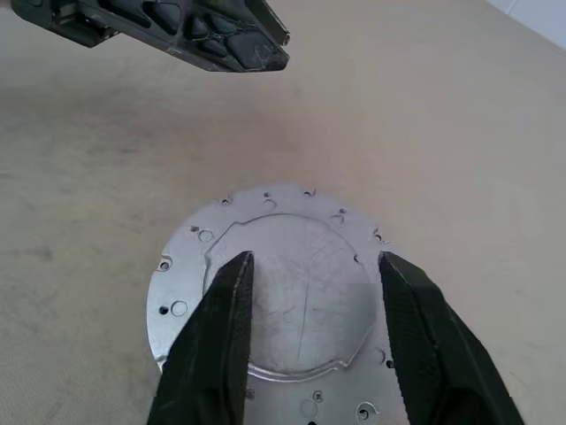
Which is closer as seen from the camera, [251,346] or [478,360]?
[478,360]

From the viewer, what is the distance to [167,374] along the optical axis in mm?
64

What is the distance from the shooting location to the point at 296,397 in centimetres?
9.1

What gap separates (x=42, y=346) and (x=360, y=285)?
110 mm

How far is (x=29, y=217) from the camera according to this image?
0.506 ft

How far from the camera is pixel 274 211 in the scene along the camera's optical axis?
0.12 meters

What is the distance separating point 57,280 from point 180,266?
0.06m

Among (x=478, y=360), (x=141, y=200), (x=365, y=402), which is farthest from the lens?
(x=141, y=200)

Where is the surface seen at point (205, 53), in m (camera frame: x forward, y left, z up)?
(0.121, 0.025, 0.055)

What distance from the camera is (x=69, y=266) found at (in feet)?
0.46

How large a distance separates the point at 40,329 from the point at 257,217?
87mm

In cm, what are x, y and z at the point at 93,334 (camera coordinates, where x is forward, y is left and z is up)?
(12.5, 6.7, -4.4)

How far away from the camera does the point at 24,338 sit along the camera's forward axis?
120mm

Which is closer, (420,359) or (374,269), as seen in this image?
(420,359)

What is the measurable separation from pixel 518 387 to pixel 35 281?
196 mm

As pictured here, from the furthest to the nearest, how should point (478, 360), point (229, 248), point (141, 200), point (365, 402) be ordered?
point (141, 200)
point (229, 248)
point (365, 402)
point (478, 360)

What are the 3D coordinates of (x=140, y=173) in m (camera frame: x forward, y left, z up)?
(0.183, 0.072, 0.020)

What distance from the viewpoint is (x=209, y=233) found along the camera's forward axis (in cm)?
11.8

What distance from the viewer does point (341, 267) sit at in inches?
4.41

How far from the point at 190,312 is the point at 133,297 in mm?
48

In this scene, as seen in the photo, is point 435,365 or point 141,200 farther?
point 141,200

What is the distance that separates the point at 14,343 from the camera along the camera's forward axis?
118 mm

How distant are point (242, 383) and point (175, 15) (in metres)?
0.11
